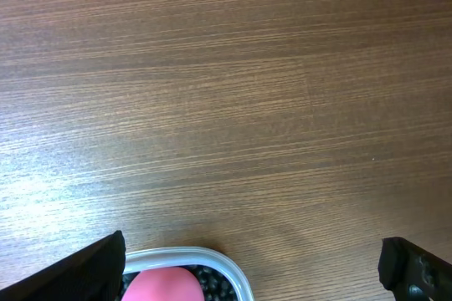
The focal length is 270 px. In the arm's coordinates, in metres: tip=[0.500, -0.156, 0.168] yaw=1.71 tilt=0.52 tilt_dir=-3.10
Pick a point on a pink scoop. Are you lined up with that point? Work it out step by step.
Pink scoop: at (165, 283)
Going straight down, the gripper lands at: (246, 200)
Error right in the image ≈ -0.061 m
Error up in the image ≈ -0.056 m
Image right, in the arm's axes = (cos(yaw), sin(yaw)) = (cos(1.71), sin(1.71)) = (-0.139, 0.990)
Image up, in the arm's axes = (-sin(yaw), cos(yaw)) = (-0.990, -0.139)
Move = error right * image right + error up * image up = -0.061 * (-0.139, 0.990) + (-0.056) * (-0.990, -0.139) = (0.064, -0.053) m
New position = tip + move = (0.500, -0.156) + (0.064, -0.053) = (0.564, -0.209) m
Length of the move = sqrt(0.064^2 + (-0.053)^2) = 0.083 m
Lined up (within 0.02 m)? 0.083 >= 0.02, so no
